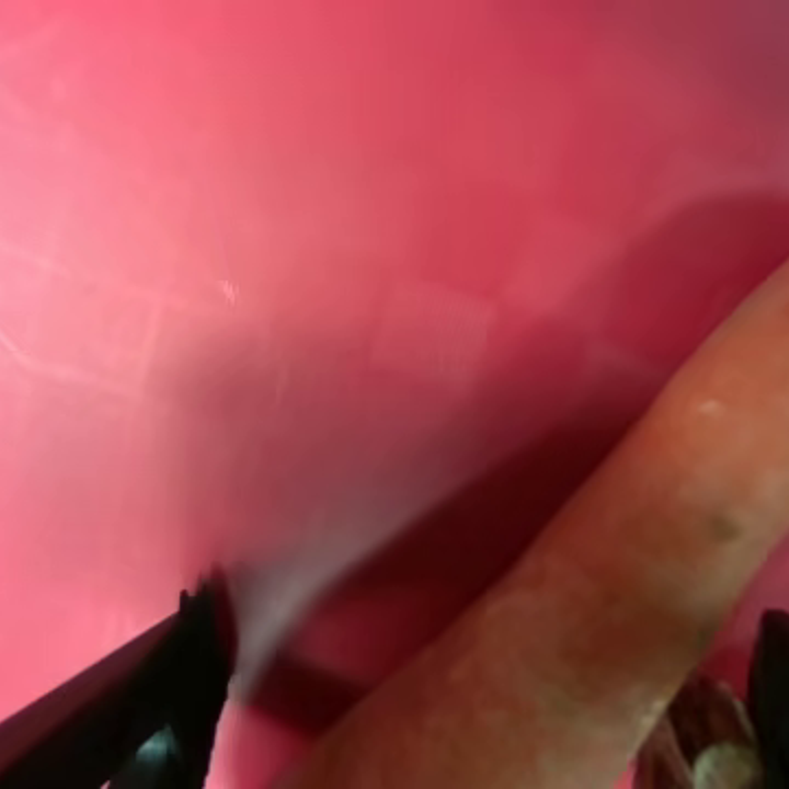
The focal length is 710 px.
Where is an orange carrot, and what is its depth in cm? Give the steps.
Position in the image: (665, 546)
Opposite edges: (580, 488), (722, 625)
Size in the image = sqrt((722 - 580)^2 + (625 - 488)^2) = 197 px
Real size: about 2.2 cm
Distance from the camera = focal length * real size / size in the image = 710 * 2.2 / 197 = 7.9 cm
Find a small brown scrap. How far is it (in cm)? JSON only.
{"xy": [717, 752], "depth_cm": 9.5}
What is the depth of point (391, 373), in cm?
8.8
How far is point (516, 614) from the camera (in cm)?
8.0
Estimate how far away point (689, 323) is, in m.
0.090
